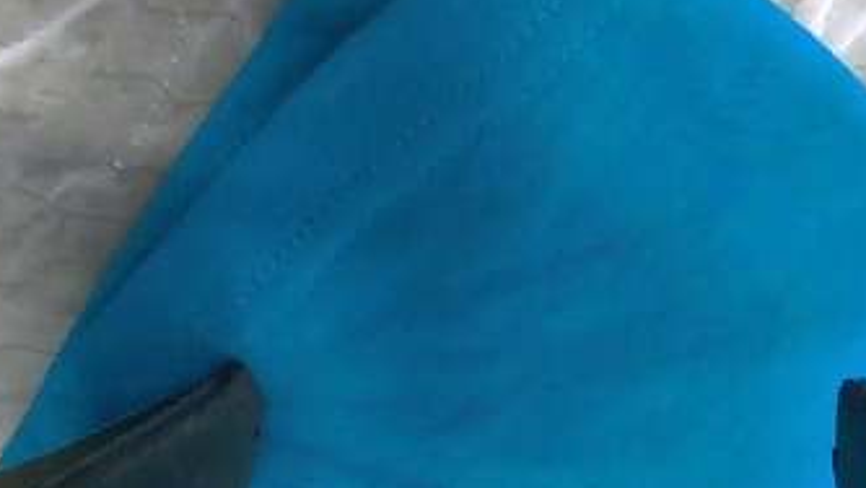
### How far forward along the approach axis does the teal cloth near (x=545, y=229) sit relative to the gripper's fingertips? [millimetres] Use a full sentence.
Measured along the approach axis, the fingertips are short of the teal cloth near (x=545, y=229) by 23 millimetres.

